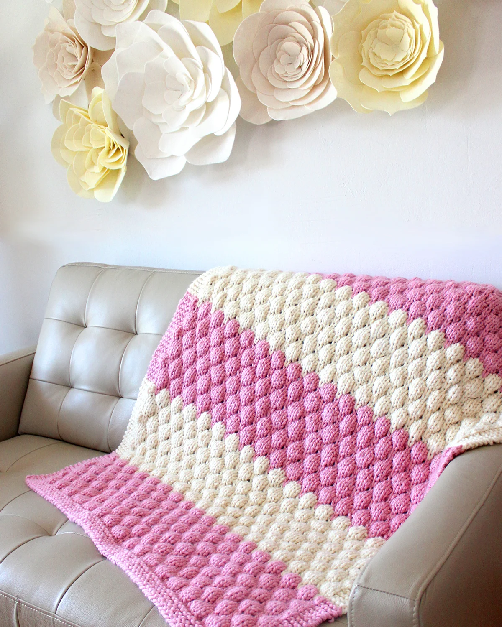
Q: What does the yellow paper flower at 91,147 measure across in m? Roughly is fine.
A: 0.2
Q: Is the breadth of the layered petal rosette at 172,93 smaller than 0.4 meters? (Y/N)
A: Y
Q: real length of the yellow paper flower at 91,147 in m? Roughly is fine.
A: 0.3
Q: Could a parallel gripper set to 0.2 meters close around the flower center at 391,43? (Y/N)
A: Y
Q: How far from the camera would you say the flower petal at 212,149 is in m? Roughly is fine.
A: 2.1
